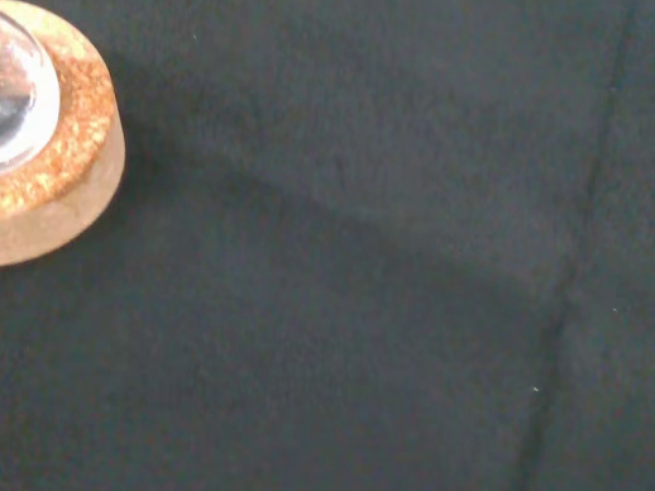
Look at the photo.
**At what distance from the camera does the spot at pixel x=105, y=137 appear? [inches] No need to be exact.**
10 inches from the camera.

**Of the spot at pixel x=492, y=120 and the spot at pixel x=358, y=430, is the latter farther from the camera? (Y/N)**
N

**please estimate depth for the spot at pixel x=606, y=33
[inches] No need to be exact.**
It's about 13 inches away.

**Depth reading at the spot at pixel x=32, y=48? [inches] No need to be exact.**
I'd estimate 9 inches.

**What's the camera depth reading for the spot at pixel x=468, y=243? [inches] No need to be exact.**
It's roughly 11 inches from the lens.

